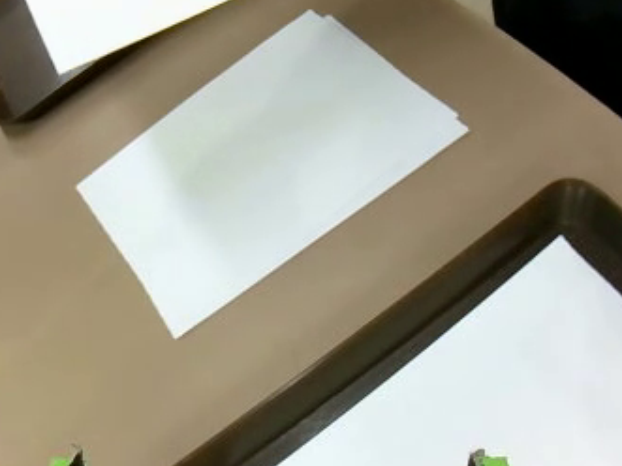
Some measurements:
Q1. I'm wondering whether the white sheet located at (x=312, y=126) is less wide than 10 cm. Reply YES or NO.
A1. NO

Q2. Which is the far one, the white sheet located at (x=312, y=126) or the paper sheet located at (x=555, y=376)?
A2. the white sheet

